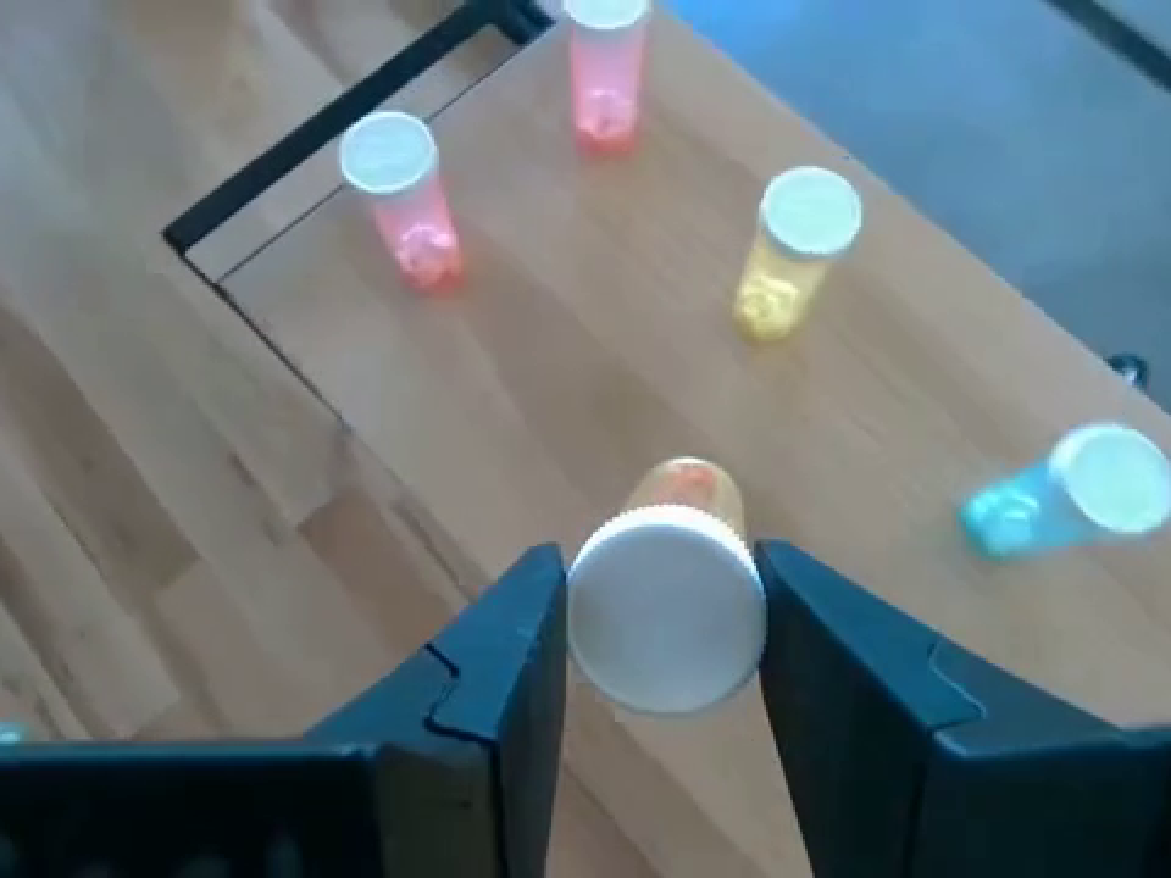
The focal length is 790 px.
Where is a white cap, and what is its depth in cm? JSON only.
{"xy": [664, 581], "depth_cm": 9.9}
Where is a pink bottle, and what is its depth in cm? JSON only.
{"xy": [389, 154], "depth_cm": 21.5}
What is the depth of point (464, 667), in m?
0.069
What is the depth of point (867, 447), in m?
0.259
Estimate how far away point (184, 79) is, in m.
0.473
